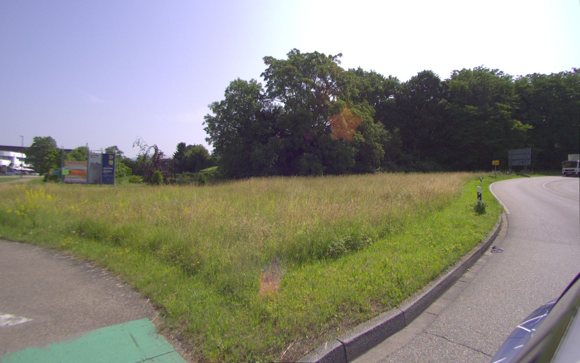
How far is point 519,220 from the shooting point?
10410 millimetres

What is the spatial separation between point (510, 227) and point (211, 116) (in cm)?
4635

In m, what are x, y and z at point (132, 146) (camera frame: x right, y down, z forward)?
(-19.21, -3.78, 37.46)

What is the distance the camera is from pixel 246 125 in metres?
45.7

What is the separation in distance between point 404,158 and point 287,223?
192ft

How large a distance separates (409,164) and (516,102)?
2485cm

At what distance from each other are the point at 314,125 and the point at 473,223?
3379cm

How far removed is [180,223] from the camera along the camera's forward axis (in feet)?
21.0

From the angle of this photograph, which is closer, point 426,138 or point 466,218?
point 466,218

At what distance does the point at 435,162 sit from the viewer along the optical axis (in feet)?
197

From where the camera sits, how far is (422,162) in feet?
195

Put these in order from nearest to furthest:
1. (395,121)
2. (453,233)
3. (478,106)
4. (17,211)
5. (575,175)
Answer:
(453,233), (17,211), (575,175), (478,106), (395,121)

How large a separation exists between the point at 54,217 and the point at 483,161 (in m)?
70.3

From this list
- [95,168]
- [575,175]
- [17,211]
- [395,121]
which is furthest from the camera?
[395,121]

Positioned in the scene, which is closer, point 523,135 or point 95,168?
point 95,168

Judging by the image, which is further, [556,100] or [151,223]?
[556,100]

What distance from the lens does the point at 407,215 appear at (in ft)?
30.1

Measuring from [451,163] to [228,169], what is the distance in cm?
4601

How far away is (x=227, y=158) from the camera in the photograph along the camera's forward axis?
4680cm

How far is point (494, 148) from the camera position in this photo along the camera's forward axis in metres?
58.4

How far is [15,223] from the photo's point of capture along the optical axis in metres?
7.88

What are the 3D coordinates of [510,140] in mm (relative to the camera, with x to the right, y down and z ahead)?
(43306, -6938, 57789)

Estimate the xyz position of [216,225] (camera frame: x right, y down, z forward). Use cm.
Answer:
(-153, 99, 657)
